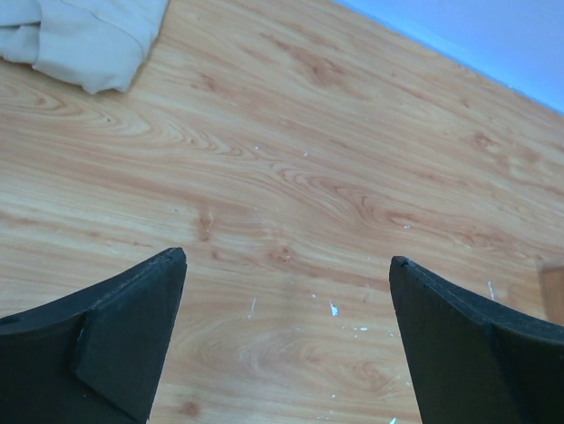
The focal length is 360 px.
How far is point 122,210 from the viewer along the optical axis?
346 millimetres

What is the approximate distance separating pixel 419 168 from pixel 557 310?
286 mm

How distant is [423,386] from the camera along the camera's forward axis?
4.31 inches

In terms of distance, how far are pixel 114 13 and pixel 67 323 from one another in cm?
40.1

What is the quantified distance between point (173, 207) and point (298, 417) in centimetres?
24.3

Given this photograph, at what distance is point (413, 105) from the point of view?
556 mm

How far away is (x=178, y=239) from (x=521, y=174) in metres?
0.581

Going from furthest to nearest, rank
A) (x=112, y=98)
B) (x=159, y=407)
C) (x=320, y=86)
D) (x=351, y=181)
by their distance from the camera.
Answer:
(x=320, y=86), (x=351, y=181), (x=112, y=98), (x=159, y=407)

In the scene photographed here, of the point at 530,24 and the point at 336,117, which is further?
the point at 530,24

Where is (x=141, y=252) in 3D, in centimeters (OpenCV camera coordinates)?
(-13.5, 3.9, 34.0)

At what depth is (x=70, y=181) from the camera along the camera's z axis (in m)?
0.338

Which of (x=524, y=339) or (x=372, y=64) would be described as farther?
(x=372, y=64)

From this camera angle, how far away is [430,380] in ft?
0.343

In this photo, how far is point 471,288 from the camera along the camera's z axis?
47.4cm

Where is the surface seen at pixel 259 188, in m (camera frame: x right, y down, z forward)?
(-0.025, -0.027, 0.409)

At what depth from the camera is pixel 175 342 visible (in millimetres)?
325

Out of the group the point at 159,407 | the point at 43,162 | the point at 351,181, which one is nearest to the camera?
the point at 159,407

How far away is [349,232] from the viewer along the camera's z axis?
0.433m

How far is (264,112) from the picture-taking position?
1.468ft

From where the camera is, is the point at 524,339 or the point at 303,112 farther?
the point at 303,112

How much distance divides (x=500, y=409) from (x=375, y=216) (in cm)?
39.5

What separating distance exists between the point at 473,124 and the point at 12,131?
0.642m

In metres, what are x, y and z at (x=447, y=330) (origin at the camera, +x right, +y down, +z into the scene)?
(0.045, 0.032, 0.094)
